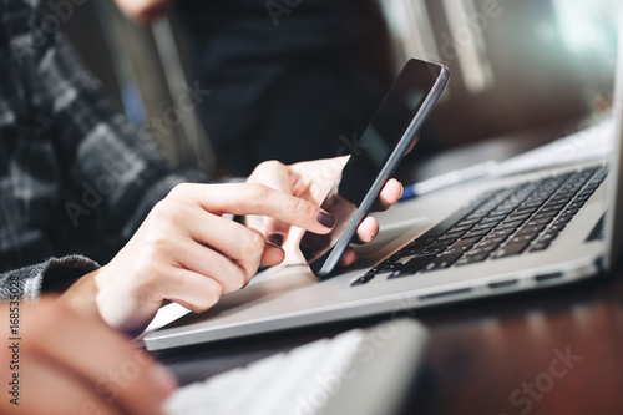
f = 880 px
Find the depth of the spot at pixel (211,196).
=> Approximately 19 inches
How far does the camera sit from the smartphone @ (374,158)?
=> Approximately 19 inches
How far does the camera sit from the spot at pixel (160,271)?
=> Approximately 18 inches
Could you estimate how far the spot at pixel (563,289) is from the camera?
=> Approximately 15 inches
